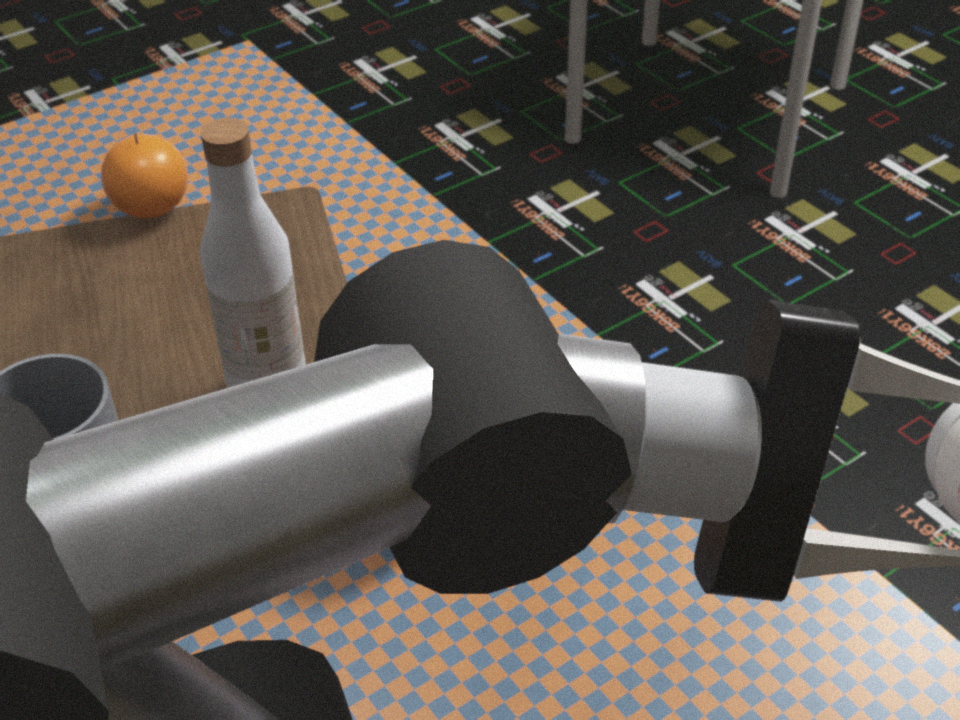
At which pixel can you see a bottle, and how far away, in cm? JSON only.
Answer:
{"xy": [246, 264], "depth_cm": 86.8}

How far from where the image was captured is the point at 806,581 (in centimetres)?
85.3

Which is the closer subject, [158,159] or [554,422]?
[554,422]

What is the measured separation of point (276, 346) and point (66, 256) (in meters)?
0.289

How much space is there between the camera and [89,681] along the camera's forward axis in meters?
0.393

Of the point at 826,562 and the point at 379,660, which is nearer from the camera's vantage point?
the point at 826,562

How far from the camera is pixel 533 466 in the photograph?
531mm

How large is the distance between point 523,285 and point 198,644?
364 millimetres

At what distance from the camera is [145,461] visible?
0.450m

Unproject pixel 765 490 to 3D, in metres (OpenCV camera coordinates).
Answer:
(0.129, 0.059, 0.595)

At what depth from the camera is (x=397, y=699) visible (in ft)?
2.598

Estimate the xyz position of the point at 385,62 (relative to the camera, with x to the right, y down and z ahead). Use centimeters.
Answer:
(-18.4, -58.0, 255.9)

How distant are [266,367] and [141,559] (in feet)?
1.638

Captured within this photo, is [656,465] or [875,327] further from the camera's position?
[875,327]

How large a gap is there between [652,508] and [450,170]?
1757 mm

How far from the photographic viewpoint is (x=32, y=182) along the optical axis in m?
1.187

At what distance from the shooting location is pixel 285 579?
48.6cm

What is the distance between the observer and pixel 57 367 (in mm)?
879
